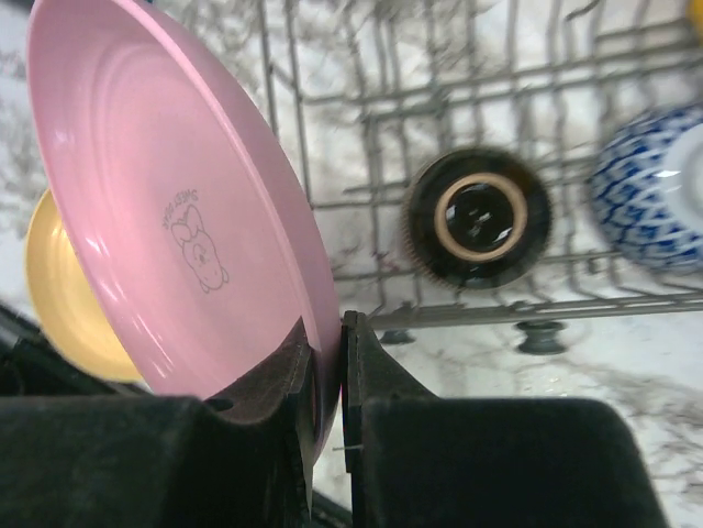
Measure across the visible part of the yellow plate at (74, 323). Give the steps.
Actual size: about 15.5 cm
Edge pixels: (29, 227), (104, 378)
Size in pixels = sqrt((104 - 29)^2 + (378 - 227)^2) = 169 px
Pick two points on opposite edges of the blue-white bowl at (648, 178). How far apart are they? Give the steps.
Actual size: about 10.3 cm
Edge pixels: (646, 113), (646, 266)
Size in pixels = 266 - 113 = 153 px
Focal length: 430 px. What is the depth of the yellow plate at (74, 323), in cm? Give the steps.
Distance from the camera = focal length * actual size / size in pixels = 430 * 15.5 / 169 = 39.4 cm
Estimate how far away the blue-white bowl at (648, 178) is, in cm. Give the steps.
Distance from the camera = focal length * actual size / size in pixels = 430 * 10.3 / 153 = 28.9 cm
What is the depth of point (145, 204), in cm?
19.6
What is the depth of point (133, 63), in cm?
15.2
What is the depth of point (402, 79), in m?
0.341
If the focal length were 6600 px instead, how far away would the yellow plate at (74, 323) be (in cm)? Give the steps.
Distance from the camera = focal length * actual size / size in pixels = 6600 * 15.5 / 169 = 605.3 cm
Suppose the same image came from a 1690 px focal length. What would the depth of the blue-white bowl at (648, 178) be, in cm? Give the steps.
Distance from the camera = focal length * actual size / size in pixels = 1690 * 10.3 / 153 = 113.8 cm
